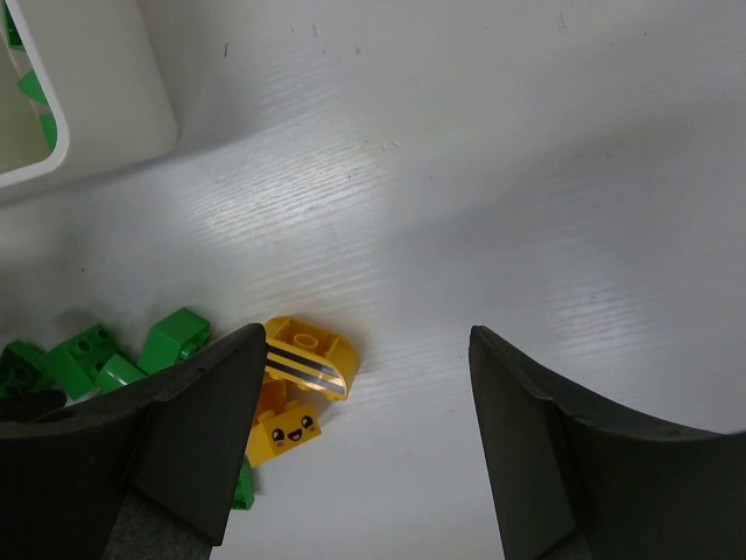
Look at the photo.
<question>Which is nearer the left edge of the frame, the green brick at <25, 376> or the dark green lego at <177, 337>? Format: JSON</question>
<answer>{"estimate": "the green brick"}</answer>
<question>Horizontally in the camera view, the space between the green brick at <25, 376> and the dark green lego at <177, 337> lies on which side of the dark green lego at <177, 337>, left or right? Format: JSON</question>
<answer>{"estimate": "left"}</answer>
